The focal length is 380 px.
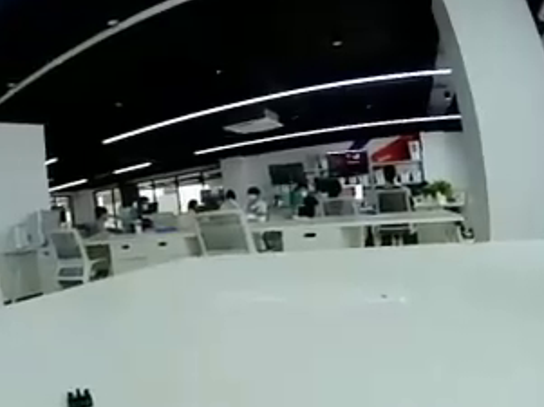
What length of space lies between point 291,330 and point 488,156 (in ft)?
10.299

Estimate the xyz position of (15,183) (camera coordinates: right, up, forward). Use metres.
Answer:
(-3.405, 0.389, 4.308)

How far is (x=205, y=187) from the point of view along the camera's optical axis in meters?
5.274

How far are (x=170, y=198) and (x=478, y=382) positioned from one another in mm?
5269

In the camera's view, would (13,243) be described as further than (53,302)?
Yes

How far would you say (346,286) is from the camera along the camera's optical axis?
61.3cm

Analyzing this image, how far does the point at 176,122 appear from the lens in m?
5.272

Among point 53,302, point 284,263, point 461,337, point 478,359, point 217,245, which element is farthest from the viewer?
point 217,245

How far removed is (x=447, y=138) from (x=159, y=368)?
221.37 inches

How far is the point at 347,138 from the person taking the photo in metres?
5.654

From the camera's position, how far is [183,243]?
2.821m

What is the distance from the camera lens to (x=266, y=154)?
5.520m

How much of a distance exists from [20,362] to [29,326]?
0.615ft

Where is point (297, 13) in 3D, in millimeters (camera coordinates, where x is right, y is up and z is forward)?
(351, 1973, 3627)

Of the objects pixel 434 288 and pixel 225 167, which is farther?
pixel 225 167

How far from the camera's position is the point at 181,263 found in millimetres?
1154

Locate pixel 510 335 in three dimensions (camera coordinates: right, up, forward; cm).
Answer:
(25.1, -11.6, 31.6)

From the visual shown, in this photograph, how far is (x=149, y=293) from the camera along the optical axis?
697 millimetres

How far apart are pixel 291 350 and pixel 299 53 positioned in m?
4.589

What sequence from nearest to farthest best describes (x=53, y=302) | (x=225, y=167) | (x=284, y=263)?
(x=53, y=302) < (x=284, y=263) < (x=225, y=167)

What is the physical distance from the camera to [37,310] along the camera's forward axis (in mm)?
599

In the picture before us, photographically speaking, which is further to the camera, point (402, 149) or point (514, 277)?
point (402, 149)

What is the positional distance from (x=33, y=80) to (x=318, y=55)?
11.167ft
